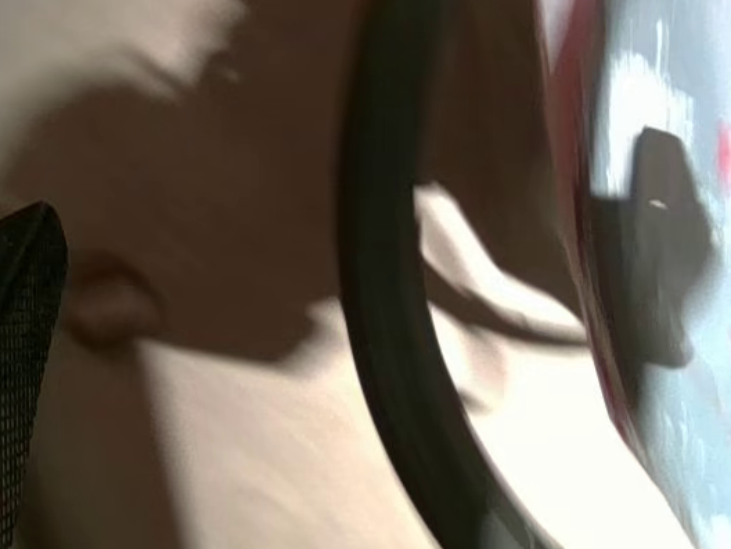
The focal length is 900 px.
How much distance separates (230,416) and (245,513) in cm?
5.9

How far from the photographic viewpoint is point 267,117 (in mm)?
475

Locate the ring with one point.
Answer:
(381, 307)

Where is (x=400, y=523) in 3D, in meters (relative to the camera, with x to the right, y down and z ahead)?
(0.018, 0.140, 0.510)

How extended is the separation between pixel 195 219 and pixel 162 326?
0.212 ft

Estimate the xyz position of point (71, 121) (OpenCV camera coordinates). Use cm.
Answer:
(-16.3, -8.4, 48.7)

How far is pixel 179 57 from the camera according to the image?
0.47m

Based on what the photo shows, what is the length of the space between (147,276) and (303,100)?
132 millimetres

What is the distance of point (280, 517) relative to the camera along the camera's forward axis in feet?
1.70

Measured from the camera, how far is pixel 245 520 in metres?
0.52

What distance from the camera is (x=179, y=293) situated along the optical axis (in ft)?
1.64

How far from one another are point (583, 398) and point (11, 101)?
35.5cm

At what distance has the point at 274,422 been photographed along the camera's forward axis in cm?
50.8

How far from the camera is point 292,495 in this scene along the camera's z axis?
515 mm

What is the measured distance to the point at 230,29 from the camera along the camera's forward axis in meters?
0.47
